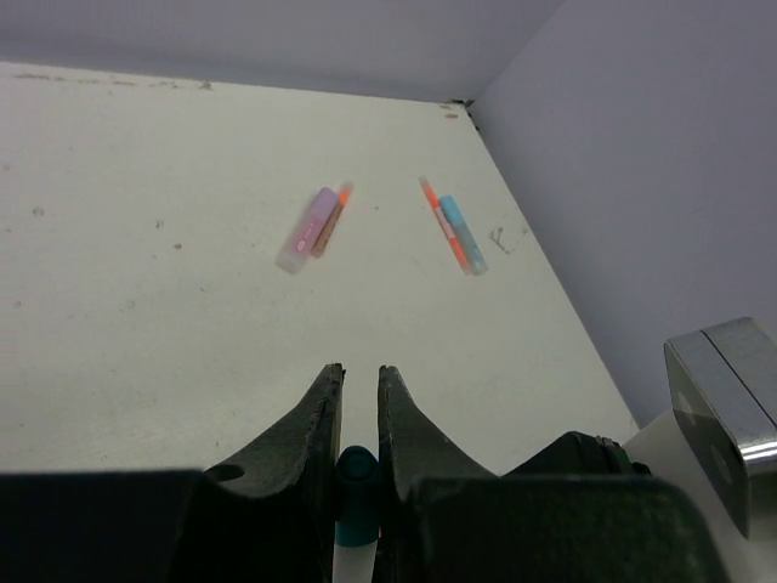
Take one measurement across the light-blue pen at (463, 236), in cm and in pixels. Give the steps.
True span ≈ 12.0 cm
Edge pixels: (444, 195), (481, 273)
Apparent span = sqrt((481 - 444)^2 + (273 - 195)^2) = 86 px
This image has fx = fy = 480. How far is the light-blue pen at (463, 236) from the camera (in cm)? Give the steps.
Depth = focal length * true span / apparent span = 480 * 12.0 / 86 = 67.0 cm
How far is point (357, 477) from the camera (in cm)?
11.8
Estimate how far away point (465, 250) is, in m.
0.640
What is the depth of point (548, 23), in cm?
73.0
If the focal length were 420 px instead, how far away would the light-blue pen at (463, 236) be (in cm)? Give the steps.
Depth = focal length * true span / apparent span = 420 * 12.0 / 86 = 58.6 cm
